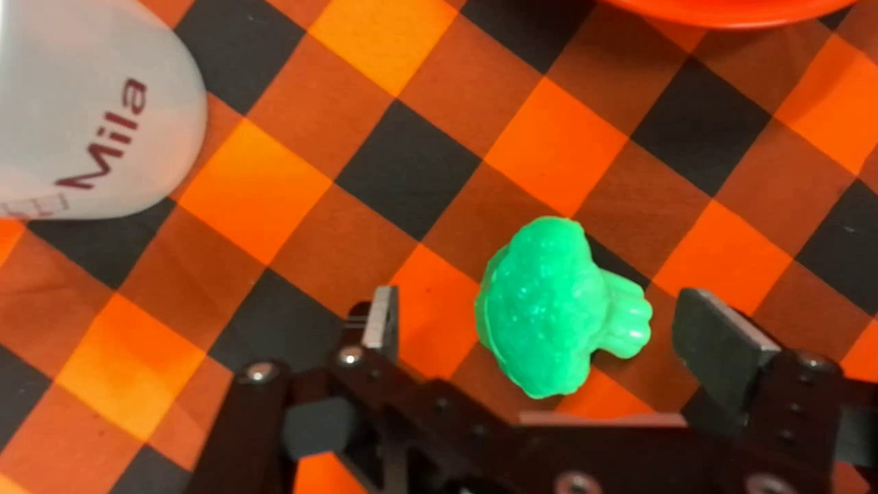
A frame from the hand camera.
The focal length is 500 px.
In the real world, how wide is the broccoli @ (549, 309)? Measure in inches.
1.9 in
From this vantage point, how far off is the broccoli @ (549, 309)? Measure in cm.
15.7 cm
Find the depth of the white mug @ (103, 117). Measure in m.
0.135 m
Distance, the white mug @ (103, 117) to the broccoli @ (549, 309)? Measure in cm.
13.7 cm
